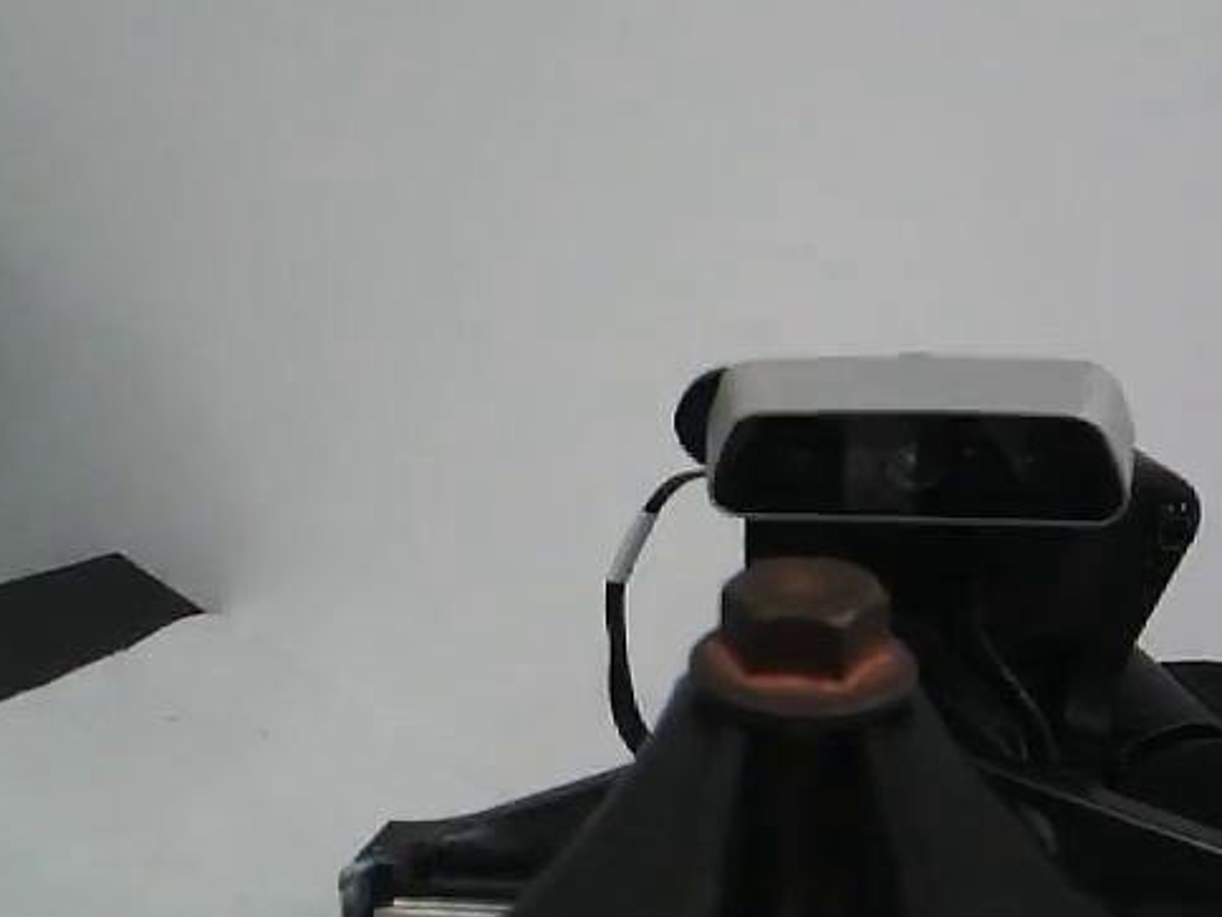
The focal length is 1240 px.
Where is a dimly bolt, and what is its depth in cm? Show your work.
Position in the image: (796, 615)
Endpoints: (720, 617), (889, 617)
Size in the image = 889 - 720 = 169 px
True size: about 1.4 cm
Distance from the camera = focal length * true size / size in the image = 1240 * 1.4 / 169 = 10.3 cm
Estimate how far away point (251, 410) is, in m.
0.78
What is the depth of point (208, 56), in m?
0.72
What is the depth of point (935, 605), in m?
0.23
